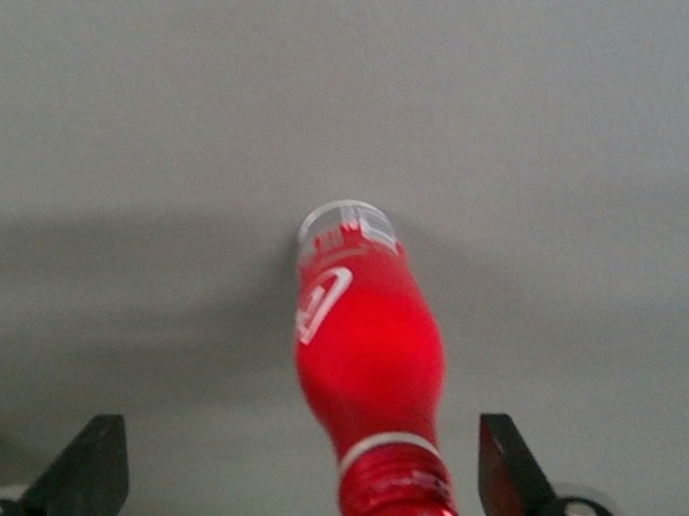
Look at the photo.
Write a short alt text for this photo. A shiny red object with white markings stands on a plain grey surface between two dark gripper fingers.
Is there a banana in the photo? No, there isn't.
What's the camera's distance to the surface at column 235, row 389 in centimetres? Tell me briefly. The surface at column 235, row 389 is at a depth of 32.8 centimeters.
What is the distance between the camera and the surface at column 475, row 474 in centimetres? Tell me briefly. The surface at column 475, row 474 has a depth from the camera of 36.3 centimeters.
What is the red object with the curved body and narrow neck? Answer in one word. Bottle
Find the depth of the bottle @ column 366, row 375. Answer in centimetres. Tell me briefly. From where the picture was taken, the bottle @ column 366, row 375 is about 17.7 centimeters away.
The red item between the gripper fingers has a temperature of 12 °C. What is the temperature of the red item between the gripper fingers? Its temperature is 12 °C.
